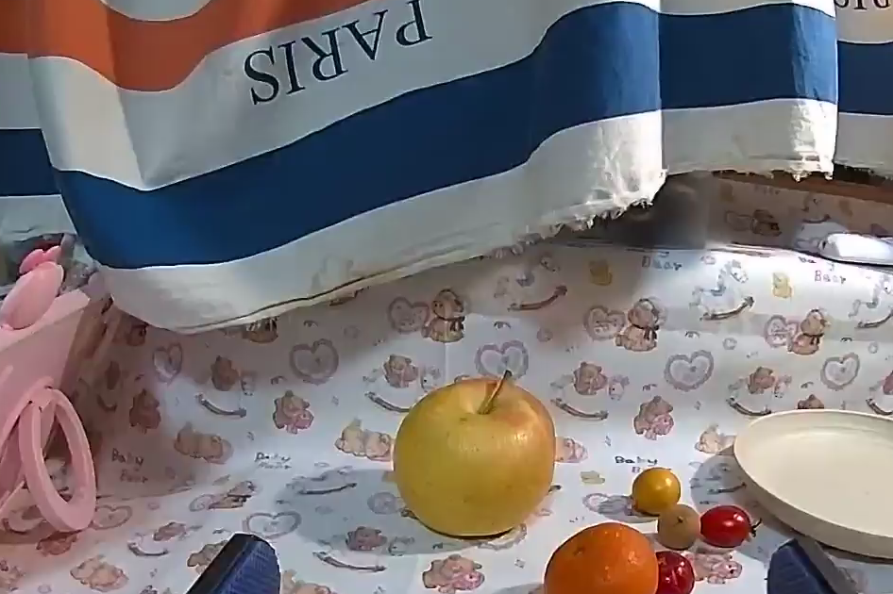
To find the red cherry tomato at (676, 574) in a copy of this photo flipped top-to-bottom, should you look on the right or left? -> right
If image x increased to the left instead, would the x of the red cherry tomato at (676, 574) minus the x of the yellow apple be positive or negative? -> negative
If a horizontal line sweeps down the photo from its top edge, which would it touch first, the red cherry tomato at (676, 574) or the yellow apple? -> the yellow apple
Is it a mistake to try to cover the yellow apple with a cloth cut exactly to the outline of the orange at (603, 569)? -> yes
With only a small cloth at hand, which would be easier to cover completely, the yellow apple or the orange at (603, 569)? -> the orange
